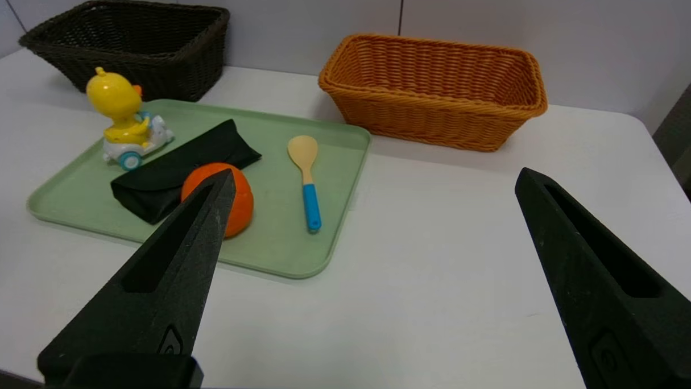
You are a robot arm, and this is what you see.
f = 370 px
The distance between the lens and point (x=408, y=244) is 40 centimeters.
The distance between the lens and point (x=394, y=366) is 31 centimeters.
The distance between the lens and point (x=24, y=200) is 45 centimeters.
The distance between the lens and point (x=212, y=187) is 10 centimeters.
